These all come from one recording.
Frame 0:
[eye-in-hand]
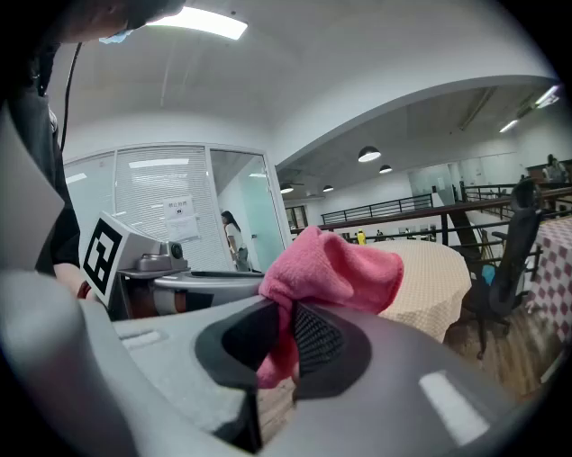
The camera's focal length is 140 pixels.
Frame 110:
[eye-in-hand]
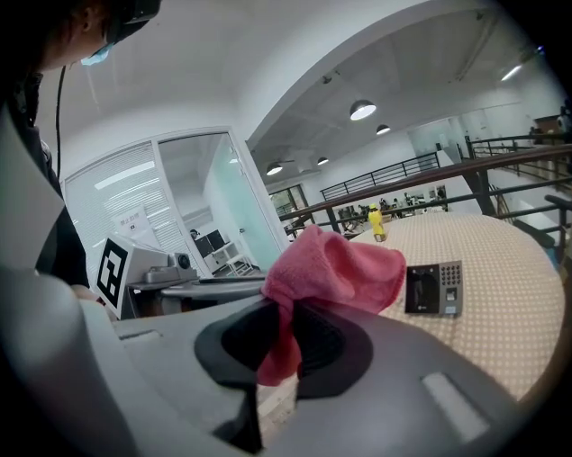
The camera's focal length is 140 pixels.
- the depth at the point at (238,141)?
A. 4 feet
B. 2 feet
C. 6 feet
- C.
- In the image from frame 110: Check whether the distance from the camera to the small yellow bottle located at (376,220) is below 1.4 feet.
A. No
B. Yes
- A.
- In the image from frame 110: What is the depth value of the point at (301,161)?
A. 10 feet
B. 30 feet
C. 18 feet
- C.
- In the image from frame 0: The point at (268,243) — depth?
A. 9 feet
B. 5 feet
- A.
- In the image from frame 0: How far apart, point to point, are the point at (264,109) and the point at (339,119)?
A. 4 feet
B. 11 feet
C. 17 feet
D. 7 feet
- D.
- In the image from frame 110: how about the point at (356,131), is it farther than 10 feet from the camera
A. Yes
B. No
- A.
